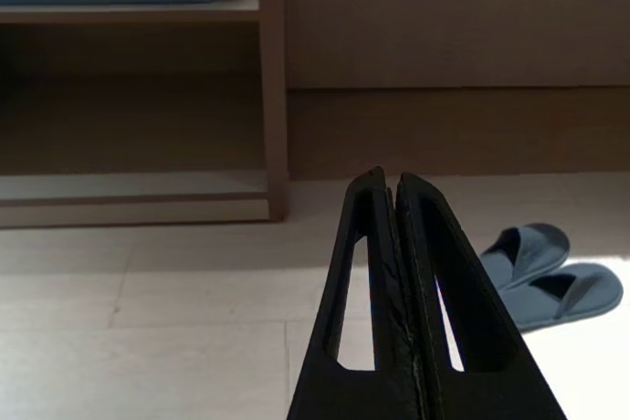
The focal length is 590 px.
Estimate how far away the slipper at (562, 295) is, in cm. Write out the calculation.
Real size ≈ 9.0 cm
Endpoints: (556, 270), (569, 321)
Size in the image = √((569 − 556)² + (321 − 270)²) = 53 px
Depth = focal length × real size / size in the image = 590 × 9.0 / 53 = 100.2 cm
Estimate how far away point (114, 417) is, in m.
0.840
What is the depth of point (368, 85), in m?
1.573
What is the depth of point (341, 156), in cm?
134.4
